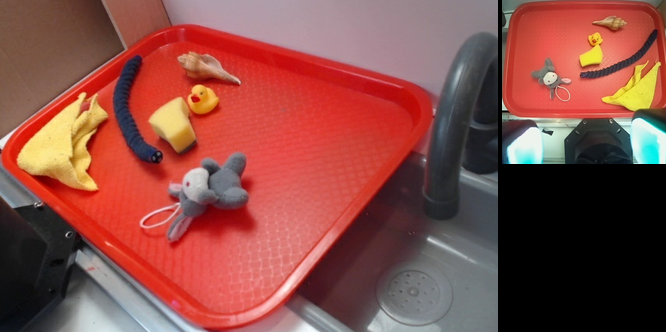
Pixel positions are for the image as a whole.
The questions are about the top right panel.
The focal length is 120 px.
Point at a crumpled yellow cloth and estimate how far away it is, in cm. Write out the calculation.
Pixel: (637, 89)
Opposite edges: (629, 80), (651, 103)
Span in the image = sqrt((651 - 629)^2 + (103 - 80)^2) = 32 px
Actual span: about 7.6 cm
Depth = focal length * actual span / span in the image = 120 * 7.6 / 32 = 28.5 cm
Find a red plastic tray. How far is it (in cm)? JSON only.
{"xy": [542, 22], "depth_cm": 31.5}
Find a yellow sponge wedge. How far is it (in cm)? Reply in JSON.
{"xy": [591, 57], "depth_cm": 27.6}
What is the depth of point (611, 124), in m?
0.274
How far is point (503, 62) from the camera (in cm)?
30.8
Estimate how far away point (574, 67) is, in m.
0.303
